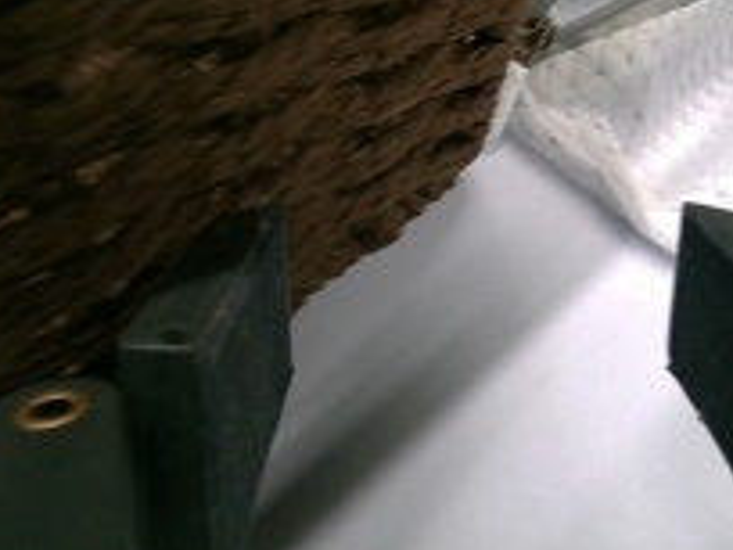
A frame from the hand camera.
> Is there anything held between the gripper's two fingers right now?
No, the fingers are open with nothing gripped between them.
> So how far away from us is the basket wall seen at (x=88, y=23) in this picture (cm)? Use a full sentence.
From the lens, the basket wall seen at (x=88, y=23) is about 7.3cm away.
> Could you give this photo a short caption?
Open gripper beside a brown woven surface
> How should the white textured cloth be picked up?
Pinch a raised fold gently.
